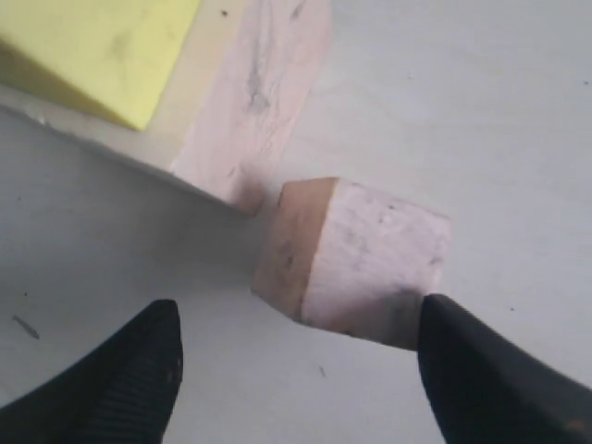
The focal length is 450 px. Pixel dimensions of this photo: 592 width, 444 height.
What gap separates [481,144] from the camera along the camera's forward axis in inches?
6.50

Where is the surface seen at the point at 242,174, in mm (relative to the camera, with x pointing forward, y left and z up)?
(141, 16, 9)

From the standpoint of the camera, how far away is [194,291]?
17.3cm

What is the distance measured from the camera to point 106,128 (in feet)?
0.32

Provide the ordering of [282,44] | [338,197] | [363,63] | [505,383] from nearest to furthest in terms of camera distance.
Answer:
[505,383]
[338,197]
[282,44]
[363,63]

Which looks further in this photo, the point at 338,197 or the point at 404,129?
the point at 404,129

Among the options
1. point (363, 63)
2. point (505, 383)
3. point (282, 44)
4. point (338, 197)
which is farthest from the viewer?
point (363, 63)

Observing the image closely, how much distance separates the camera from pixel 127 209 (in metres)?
0.18

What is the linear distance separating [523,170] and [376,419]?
0.328 ft

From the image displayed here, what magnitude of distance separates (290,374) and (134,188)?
94 mm

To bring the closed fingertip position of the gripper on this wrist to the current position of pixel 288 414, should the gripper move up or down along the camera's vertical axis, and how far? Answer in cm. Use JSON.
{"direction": "down", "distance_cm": 4.0}

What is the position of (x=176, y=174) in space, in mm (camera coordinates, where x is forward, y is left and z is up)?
(100, 26, 6)

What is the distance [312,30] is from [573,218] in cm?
10.9

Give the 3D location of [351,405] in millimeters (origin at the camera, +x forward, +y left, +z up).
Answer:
(158, -20, -70)

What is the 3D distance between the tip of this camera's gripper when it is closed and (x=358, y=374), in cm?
5.1

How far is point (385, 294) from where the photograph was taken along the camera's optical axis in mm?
108

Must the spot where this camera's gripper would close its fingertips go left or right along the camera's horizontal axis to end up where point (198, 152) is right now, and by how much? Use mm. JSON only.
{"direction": "left", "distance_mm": 24}

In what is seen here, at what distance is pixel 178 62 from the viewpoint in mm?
100

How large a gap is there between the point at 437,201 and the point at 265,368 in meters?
0.09

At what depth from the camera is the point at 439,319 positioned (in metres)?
0.10

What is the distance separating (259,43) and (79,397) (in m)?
0.09

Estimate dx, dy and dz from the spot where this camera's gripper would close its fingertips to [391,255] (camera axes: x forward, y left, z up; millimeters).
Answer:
(-12, -21, 21)

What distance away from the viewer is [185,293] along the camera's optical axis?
0.17 m

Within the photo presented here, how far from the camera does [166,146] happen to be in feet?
0.32

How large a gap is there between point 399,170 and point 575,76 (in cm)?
7.0

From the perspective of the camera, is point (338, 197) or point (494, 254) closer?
point (338, 197)

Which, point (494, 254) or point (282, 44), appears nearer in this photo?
point (282, 44)
